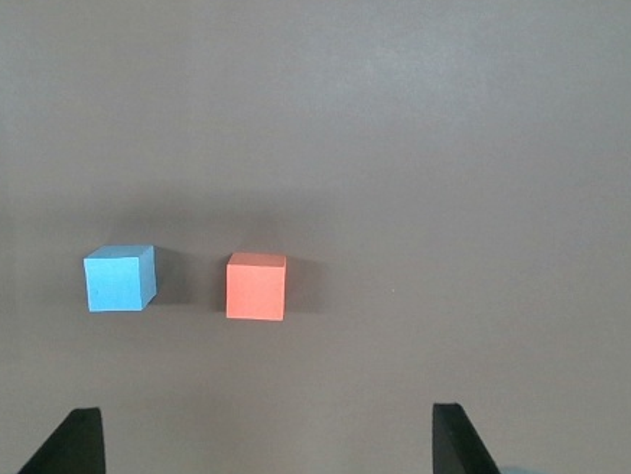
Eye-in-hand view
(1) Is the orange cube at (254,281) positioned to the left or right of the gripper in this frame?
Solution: left
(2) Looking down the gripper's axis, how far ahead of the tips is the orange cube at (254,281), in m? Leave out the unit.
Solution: 0.428
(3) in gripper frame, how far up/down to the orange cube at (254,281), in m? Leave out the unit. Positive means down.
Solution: 0.064
